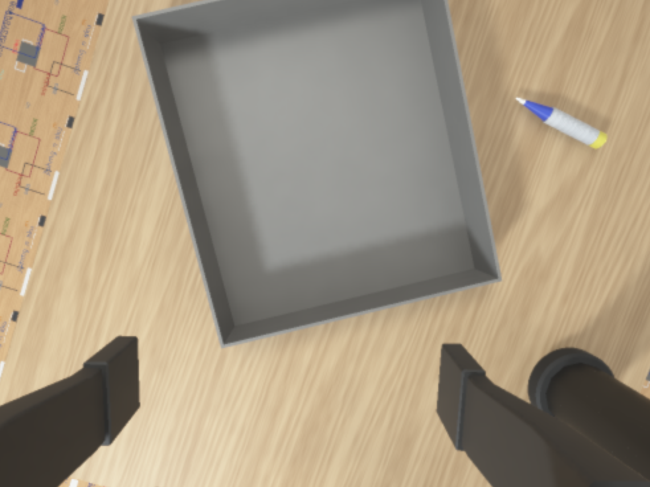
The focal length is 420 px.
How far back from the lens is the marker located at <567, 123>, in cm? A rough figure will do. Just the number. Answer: 42
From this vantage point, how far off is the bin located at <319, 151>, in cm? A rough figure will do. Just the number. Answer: 43
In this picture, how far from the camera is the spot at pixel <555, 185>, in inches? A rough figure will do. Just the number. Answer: 18
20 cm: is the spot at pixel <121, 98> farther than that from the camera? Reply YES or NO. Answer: YES
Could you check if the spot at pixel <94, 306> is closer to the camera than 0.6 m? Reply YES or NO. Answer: YES
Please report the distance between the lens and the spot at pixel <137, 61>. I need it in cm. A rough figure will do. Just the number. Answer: 42
